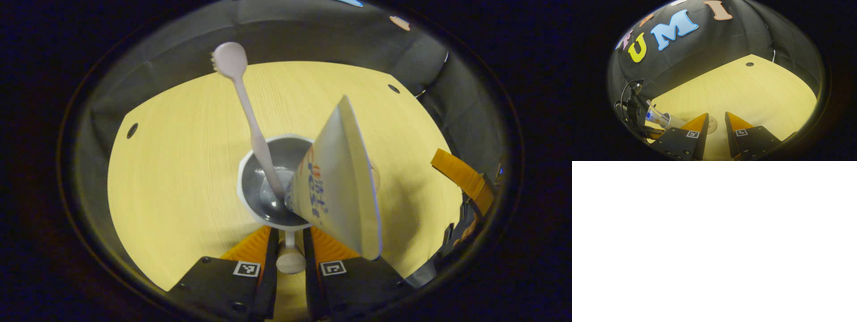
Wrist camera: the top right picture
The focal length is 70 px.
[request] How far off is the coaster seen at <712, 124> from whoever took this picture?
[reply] About 20.5 centimetres
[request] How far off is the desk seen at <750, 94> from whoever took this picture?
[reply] About 24.8 centimetres
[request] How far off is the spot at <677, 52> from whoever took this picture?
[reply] About 41.7 centimetres
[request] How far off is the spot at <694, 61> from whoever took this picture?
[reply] About 48.4 centimetres
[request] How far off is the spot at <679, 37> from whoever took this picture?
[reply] About 34.4 centimetres
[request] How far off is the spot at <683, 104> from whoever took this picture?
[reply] About 37.1 centimetres
